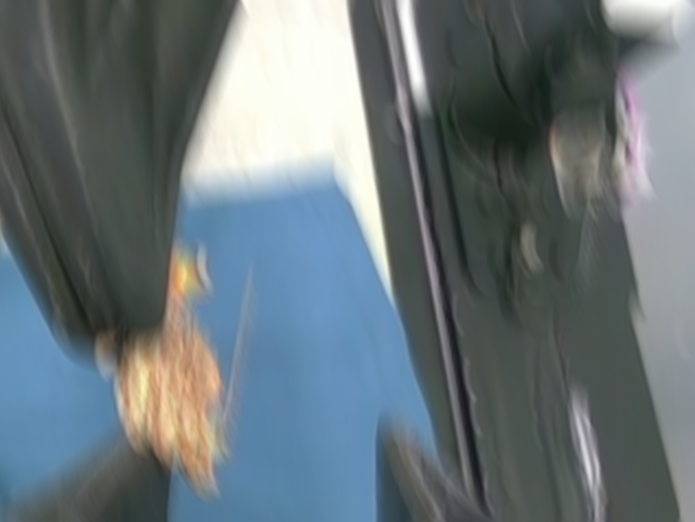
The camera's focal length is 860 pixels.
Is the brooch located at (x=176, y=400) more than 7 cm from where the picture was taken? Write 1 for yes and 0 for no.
1
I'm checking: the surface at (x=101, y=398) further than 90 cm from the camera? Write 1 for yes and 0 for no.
0
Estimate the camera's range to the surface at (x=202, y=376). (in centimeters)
about 14.5 cm
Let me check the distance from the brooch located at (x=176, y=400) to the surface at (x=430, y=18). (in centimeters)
about 45.0 cm
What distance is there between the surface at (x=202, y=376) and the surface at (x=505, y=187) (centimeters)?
about 38.4 cm
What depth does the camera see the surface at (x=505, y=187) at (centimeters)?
about 50.6 cm
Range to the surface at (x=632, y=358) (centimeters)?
about 49.9 cm
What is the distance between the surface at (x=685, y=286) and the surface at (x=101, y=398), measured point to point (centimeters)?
about 35.2 cm
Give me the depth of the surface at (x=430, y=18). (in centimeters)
about 54.4 cm
